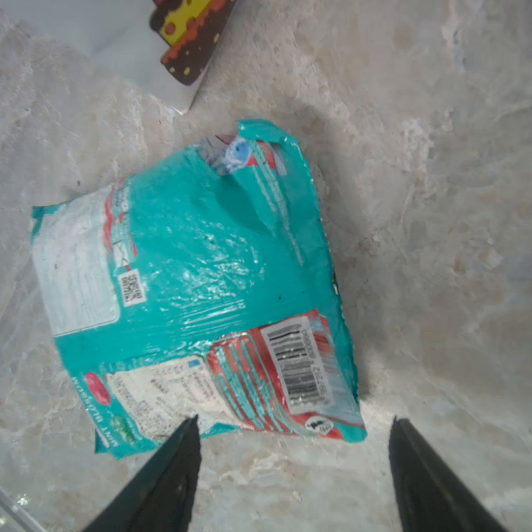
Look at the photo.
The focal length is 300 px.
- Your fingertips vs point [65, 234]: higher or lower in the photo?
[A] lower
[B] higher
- A
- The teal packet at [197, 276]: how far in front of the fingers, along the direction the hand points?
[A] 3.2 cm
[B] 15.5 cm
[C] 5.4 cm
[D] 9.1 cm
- A
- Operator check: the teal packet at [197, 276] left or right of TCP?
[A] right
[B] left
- B
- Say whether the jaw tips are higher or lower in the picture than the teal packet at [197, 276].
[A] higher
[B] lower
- B
